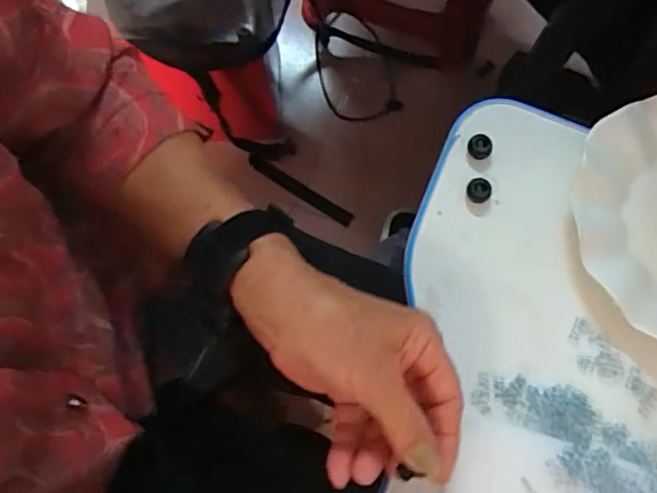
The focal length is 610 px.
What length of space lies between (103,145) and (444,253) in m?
0.23

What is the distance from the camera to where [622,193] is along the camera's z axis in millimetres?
416

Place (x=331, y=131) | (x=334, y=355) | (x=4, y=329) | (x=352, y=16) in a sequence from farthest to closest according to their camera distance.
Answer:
1. (x=331, y=131)
2. (x=352, y=16)
3. (x=4, y=329)
4. (x=334, y=355)

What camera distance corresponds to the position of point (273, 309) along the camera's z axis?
0.33m

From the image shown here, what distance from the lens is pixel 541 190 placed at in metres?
0.42

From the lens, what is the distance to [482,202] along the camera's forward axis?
1.388ft

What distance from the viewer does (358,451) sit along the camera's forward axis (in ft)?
1.11

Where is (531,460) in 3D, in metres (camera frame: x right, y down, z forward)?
(0.128, 0.135, 0.375)

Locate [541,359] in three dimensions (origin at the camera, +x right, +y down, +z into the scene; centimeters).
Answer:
(14.4, 7.6, 40.1)

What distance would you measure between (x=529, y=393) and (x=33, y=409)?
0.31m

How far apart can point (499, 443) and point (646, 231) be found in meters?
0.18

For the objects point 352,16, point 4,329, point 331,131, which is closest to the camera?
point 4,329

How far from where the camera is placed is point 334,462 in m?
0.34

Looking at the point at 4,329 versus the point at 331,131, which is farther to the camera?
the point at 331,131

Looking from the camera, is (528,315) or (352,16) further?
(352,16)

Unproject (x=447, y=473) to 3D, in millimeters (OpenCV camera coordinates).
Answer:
(66, 126, 335)

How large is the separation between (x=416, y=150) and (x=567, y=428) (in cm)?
99.7

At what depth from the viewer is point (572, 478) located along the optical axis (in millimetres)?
371

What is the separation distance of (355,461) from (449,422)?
0.185ft

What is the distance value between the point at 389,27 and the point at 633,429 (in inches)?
35.62

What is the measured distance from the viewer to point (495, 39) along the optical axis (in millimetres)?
1184

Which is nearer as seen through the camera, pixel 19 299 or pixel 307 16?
pixel 19 299

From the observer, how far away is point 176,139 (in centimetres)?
38.2
